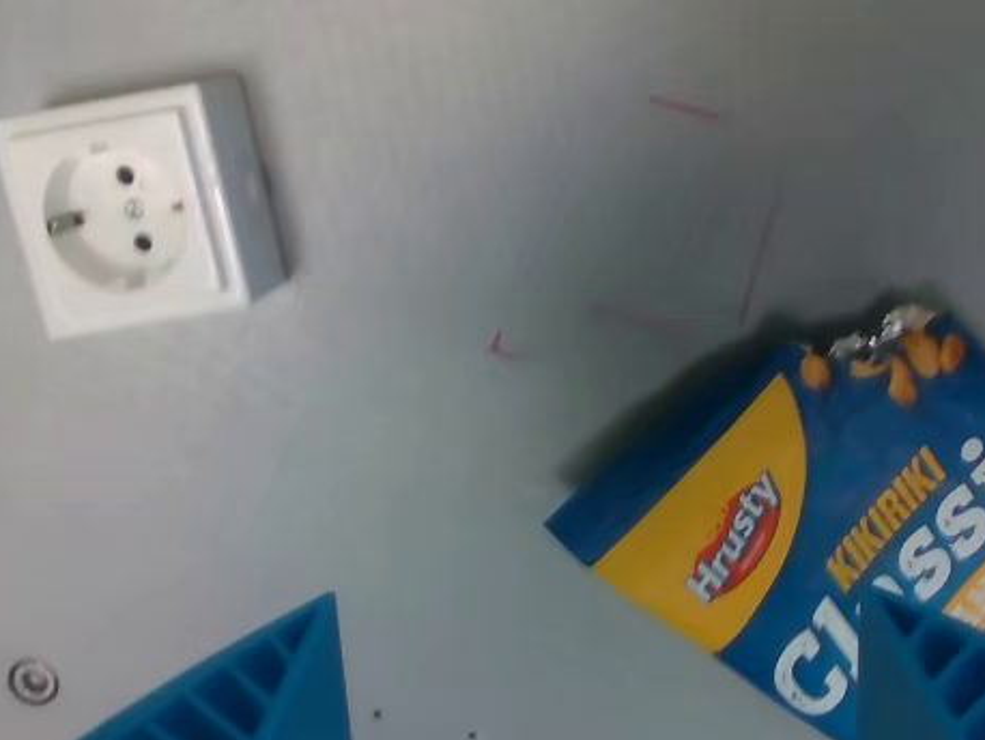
Compared with the blue peanut bag at <889, 463>, the white wall socket sits to the left in the photo.
The vertical direction in the picture that takes the blue peanut bag at <889, 463> to the white wall socket is up.
